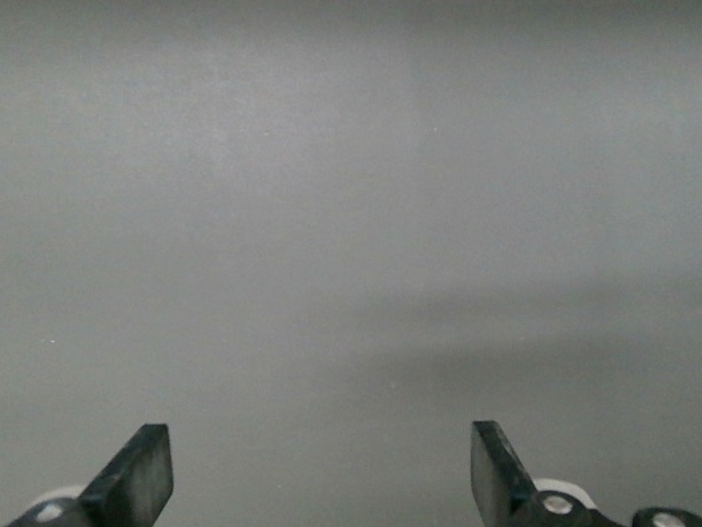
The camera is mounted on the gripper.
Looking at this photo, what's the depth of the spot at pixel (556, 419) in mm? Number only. 597
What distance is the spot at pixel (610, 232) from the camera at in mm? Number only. 569
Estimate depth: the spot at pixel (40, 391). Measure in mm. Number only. 586
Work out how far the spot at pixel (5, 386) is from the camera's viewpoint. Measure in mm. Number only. 585
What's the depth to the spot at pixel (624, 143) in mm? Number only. 555
